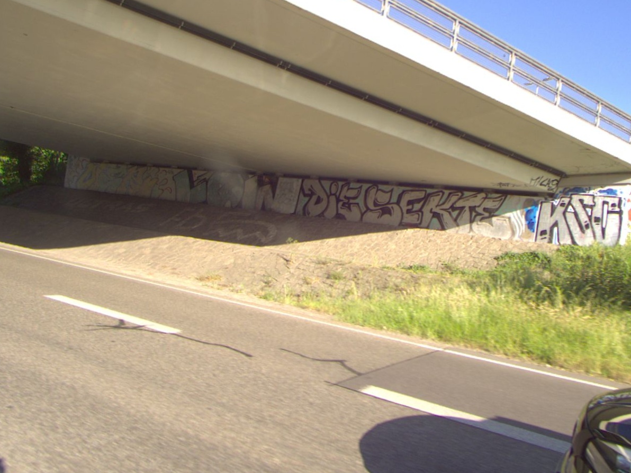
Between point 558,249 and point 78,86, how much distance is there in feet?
53.5

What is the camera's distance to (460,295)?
997 cm

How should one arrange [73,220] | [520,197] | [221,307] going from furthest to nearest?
1. [73,220]
2. [520,197]
3. [221,307]

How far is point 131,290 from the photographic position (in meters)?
11.0

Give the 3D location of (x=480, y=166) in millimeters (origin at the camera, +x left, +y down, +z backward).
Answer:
(-5569, -2271, -17224)

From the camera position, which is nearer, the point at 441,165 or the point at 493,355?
the point at 493,355

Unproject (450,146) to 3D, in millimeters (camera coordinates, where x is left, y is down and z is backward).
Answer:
(-4285, -2737, -16344)

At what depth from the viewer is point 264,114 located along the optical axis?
1532 centimetres

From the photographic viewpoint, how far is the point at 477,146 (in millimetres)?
16747

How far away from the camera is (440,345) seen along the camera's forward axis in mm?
8848

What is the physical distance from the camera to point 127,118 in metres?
19.4

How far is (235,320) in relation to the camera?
28.6 feet

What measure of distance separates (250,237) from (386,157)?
8060mm

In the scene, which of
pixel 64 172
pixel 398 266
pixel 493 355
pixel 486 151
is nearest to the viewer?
pixel 493 355

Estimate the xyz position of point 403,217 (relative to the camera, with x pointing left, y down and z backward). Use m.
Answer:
(-3.89, -0.81, -22.76)

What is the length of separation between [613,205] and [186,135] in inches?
637

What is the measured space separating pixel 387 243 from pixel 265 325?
40.9ft

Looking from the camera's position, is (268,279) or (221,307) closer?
(221,307)

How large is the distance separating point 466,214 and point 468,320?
12550 mm

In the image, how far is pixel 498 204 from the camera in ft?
67.4

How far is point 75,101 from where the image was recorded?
18059mm

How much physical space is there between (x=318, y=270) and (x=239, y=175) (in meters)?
14.8

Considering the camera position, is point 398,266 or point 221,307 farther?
point 398,266
